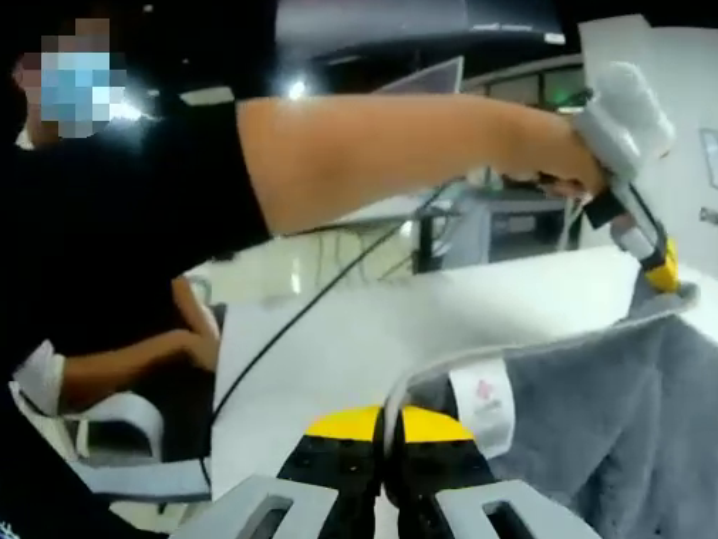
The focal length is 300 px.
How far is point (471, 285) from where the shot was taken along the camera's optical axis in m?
0.481

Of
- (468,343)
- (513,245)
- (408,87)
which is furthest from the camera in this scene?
(513,245)

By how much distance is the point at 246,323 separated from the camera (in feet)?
1.242

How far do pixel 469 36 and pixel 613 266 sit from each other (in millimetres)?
612

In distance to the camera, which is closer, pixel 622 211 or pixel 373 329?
pixel 622 211

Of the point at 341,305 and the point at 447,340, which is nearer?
the point at 447,340

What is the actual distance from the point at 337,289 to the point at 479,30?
505 mm

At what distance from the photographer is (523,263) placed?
22.58 inches

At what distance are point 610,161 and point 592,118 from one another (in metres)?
0.033

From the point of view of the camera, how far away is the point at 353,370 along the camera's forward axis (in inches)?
11.24

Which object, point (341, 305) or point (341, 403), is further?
point (341, 305)

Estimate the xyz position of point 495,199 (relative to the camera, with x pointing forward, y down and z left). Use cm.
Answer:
(199.7, -51.1, -98.8)

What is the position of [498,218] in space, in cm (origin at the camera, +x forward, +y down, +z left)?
(196.5, -36.7, -98.7)

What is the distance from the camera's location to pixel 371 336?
1.132 ft

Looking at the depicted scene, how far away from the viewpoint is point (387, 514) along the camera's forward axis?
0.457ft

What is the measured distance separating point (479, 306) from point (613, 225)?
0.248 metres

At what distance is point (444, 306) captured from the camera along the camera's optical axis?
41.2 cm

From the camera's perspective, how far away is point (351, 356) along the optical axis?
0.310 m

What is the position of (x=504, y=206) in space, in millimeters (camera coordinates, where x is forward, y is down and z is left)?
(1953, -451, -1034)

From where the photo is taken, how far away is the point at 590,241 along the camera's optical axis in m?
2.055

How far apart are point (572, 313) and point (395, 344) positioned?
0.274m

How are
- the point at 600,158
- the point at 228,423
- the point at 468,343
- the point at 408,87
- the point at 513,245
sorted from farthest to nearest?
the point at 513,245 → the point at 408,87 → the point at 468,343 → the point at 228,423 → the point at 600,158

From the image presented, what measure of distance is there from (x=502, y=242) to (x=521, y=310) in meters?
1.857
